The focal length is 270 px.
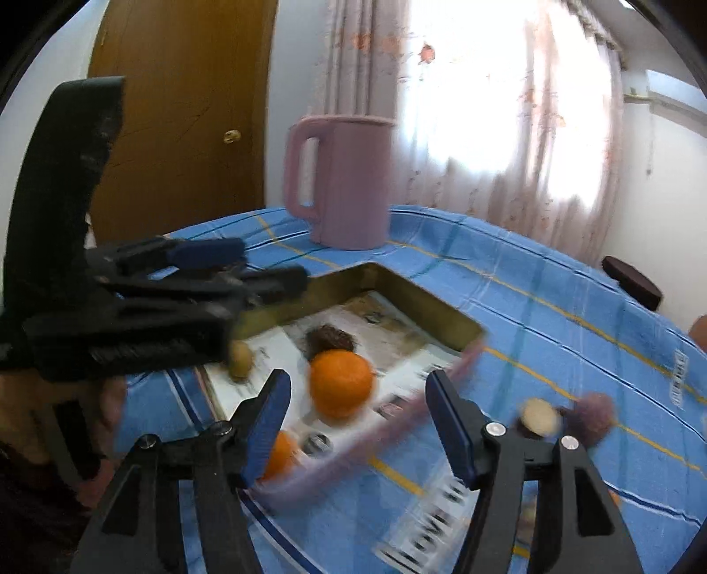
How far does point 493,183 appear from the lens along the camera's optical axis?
1142 mm

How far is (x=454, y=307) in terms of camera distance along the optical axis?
0.721 ft

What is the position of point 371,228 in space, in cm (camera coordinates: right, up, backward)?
(2.4, 12.0, -42.0)

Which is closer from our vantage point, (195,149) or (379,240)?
(379,240)

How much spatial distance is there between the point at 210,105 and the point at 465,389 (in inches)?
44.10

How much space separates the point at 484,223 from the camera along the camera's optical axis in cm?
42.4

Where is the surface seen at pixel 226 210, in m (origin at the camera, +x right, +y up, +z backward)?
(-0.520, 0.371, -0.946)

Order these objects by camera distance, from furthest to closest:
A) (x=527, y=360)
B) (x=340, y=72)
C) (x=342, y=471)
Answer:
(x=340, y=72), (x=527, y=360), (x=342, y=471)

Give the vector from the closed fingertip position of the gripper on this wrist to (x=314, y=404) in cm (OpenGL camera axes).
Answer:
(-2.9, -3.1, -4.2)

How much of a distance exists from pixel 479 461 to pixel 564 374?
0.791 ft

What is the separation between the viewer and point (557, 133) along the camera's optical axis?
1002 millimetres

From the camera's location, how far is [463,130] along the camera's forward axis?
0.955 meters

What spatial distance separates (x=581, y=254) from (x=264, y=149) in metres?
2.182

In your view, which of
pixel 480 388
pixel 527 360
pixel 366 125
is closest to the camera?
pixel 480 388

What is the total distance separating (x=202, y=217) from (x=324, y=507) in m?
1.078

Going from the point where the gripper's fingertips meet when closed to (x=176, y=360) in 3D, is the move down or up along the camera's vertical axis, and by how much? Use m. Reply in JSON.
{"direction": "up", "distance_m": 0.018}

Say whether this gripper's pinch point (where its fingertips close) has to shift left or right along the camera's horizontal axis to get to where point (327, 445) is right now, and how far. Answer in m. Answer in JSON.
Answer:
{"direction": "left", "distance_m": 0.020}

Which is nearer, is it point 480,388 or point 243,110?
point 480,388

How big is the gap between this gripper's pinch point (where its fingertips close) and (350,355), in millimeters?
53

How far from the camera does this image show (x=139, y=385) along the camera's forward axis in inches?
6.50

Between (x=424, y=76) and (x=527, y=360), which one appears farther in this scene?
(x=424, y=76)

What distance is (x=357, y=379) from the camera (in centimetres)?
16.7

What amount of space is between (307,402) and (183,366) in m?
0.125

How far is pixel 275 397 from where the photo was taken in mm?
92

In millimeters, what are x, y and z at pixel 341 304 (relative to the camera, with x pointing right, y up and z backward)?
(-16, 0, -290)

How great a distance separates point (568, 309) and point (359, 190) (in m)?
0.358

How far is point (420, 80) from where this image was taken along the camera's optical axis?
2.556 ft
